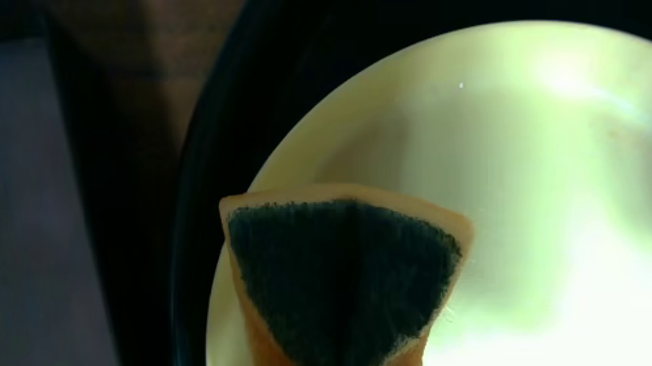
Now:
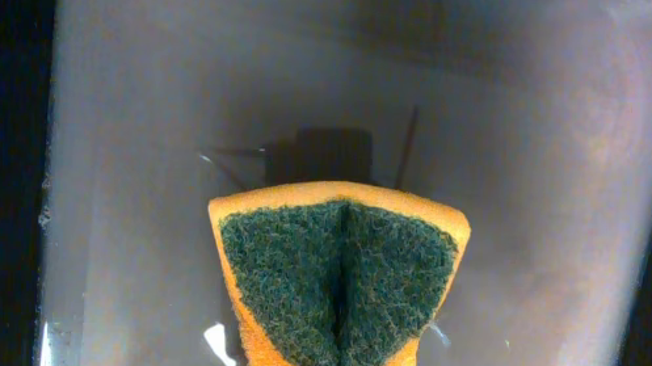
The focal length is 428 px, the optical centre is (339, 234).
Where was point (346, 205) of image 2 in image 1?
moved
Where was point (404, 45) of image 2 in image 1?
out of view
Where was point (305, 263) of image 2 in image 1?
moved
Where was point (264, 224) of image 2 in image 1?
moved
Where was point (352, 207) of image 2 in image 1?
moved
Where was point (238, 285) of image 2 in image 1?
moved
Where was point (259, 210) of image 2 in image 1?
moved
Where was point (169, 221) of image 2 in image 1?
out of view
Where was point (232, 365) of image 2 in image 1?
out of view
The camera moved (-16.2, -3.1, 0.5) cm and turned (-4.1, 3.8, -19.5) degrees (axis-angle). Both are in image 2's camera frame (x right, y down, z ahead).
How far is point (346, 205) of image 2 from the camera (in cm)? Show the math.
In image 1: it moved, so can't triangulate
Depth by eye ≈ 9.2 cm
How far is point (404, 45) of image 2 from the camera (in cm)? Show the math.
In image 1: out of view, so can't triangulate
Depth by eye ≈ 11.6 cm
